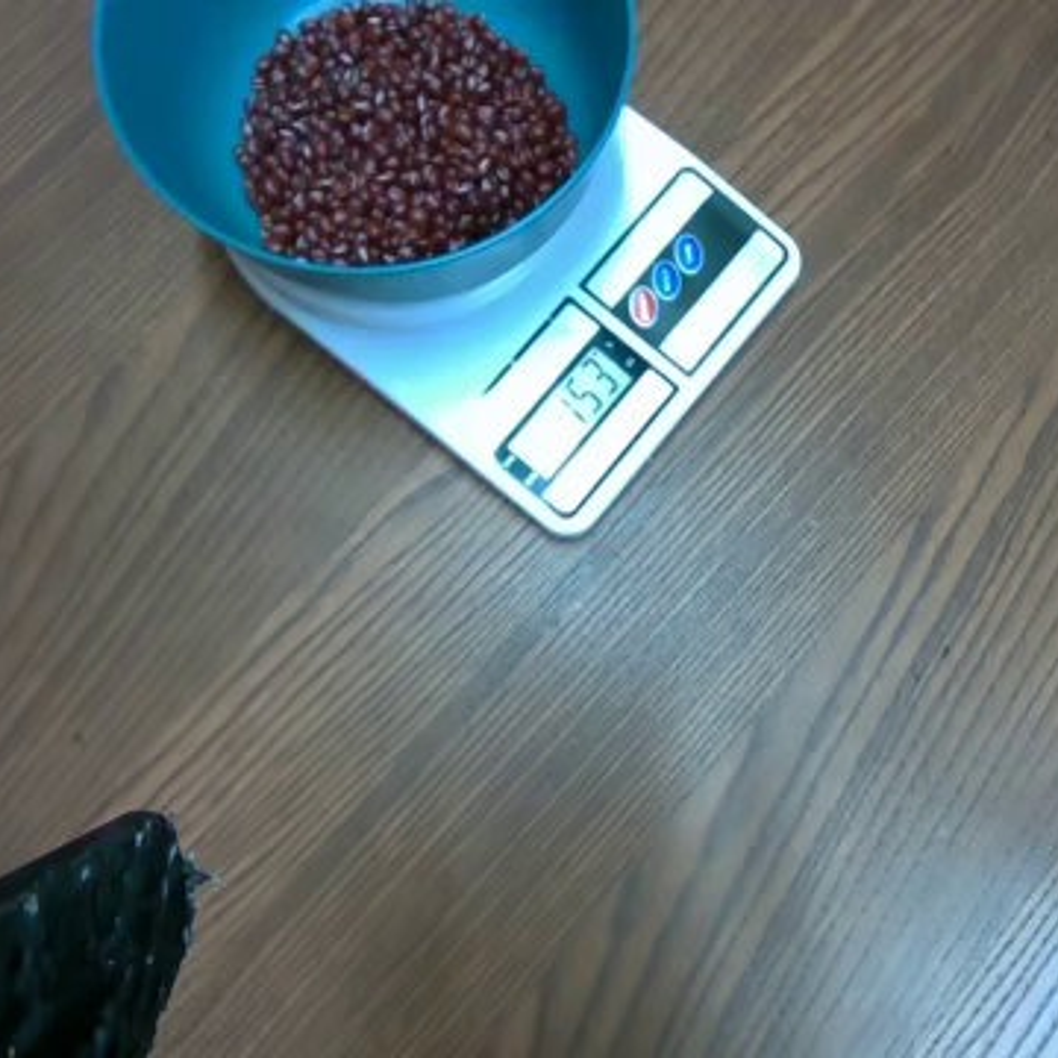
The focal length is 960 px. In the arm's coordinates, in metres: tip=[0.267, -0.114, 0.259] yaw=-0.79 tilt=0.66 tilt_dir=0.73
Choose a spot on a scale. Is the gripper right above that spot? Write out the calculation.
Scale: at (553, 365)
Spot straight below the gripper: (621, 766)
Offset right in the picture ≈ -0.028 m
Offset up in the picture ≈ 0.148 m
Picture right, in the arm's axes = (cos(yaw), sin(yaw)) = (cos(-0.79), sin(-0.79)) = (0.704, -0.710)
Picture up, in the arm's axes = (-sin(yaw), cos(yaw)) = (0.710, 0.704)
Move = offset right × picture right + offset up × picture up = -0.028 × (0.704, -0.710) + 0.148 × (0.710, 0.704) = (0.085, 0.124) m
Goal = tip + move = (0.267, -0.114) + (0.085, 0.124) = (0.352, 0.010) m
Distance to move = √(0.085² + 0.124²) = 0.150 m
Lined up (within 0.02 m)? 0.150 ≥ 0.02, so no
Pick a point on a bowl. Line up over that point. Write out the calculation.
Bowl: at (183, 48)
Spot straight below the gripper: (621, 766)
Offset right in the picture ≈ -0.153 m
Offset up in the picture ≈ 0.240 m
Picture right, in the arm's axes = (cos(yaw), sin(yaw)) = (cos(-0.79), sin(-0.79)) = (0.704, -0.710)
Picture up, in the arm's axes = (-sin(yaw), cos(yaw)) = (0.710, 0.704)
Move = offset right × picture right + offset up × picture up = -0.153 × (0.704, -0.710) + 0.240 × (0.710, 0.704) = (0.063, 0.278) m
Goal = tip + move = (0.267, -0.114) + (0.063, 0.278) = (0.330, 0.164) m
Distance to move = √(0.063² + 0.278²) = 0.285 m
Lined up to begin with (within 0.02 m)? 0.285 ≥ 0.02, so no
